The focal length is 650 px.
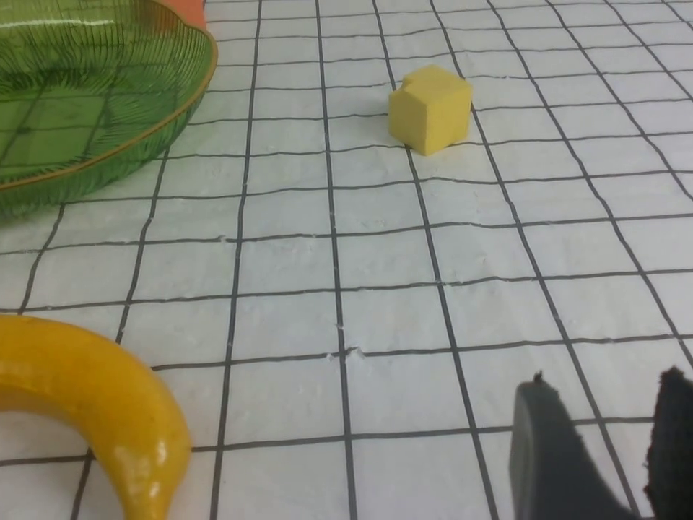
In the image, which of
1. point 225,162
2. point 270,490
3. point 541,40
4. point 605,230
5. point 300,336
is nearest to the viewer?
point 270,490

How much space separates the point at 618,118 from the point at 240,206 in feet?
0.807

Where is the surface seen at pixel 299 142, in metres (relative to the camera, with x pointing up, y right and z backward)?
(0.073, -0.030, -0.411)

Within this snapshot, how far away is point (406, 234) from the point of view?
13.51 inches

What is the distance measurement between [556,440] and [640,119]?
0.380 meters

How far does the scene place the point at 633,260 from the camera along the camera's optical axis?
324mm

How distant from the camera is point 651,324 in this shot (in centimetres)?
29.3

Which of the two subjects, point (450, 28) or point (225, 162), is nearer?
point (225, 162)

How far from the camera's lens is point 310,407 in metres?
0.264

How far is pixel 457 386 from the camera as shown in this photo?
0.271 meters

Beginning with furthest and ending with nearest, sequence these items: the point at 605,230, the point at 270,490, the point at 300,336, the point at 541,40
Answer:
the point at 541,40
the point at 605,230
the point at 300,336
the point at 270,490

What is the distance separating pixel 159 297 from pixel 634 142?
291mm

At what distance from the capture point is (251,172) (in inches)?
15.25

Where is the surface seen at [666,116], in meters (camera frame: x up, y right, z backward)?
(0.092, 0.205, -0.421)

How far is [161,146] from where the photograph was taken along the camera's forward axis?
1.250 ft

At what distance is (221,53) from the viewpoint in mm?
504

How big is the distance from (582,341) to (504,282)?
0.153ft

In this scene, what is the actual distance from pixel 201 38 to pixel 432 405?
30.1 cm

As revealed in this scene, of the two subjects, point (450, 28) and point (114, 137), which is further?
point (450, 28)

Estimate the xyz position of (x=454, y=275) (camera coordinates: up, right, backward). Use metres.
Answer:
(-0.008, 0.053, -0.319)

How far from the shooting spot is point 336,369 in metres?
0.279

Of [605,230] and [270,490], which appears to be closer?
[270,490]

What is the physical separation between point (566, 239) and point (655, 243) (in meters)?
0.044
